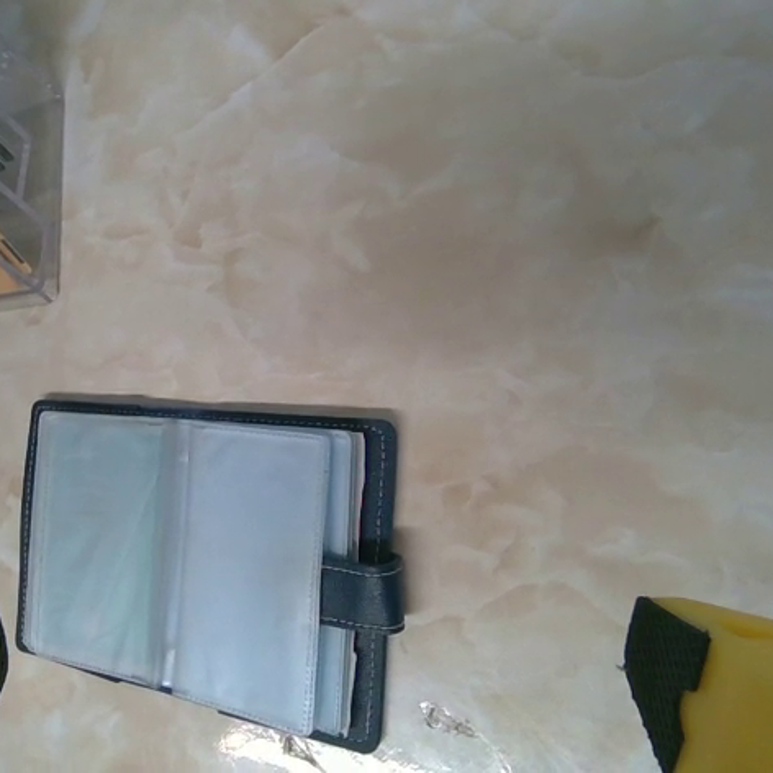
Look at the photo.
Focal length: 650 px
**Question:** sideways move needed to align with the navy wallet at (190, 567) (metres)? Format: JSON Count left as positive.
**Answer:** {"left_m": 0.04}

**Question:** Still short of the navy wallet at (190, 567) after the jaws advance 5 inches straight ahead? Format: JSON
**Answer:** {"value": false}

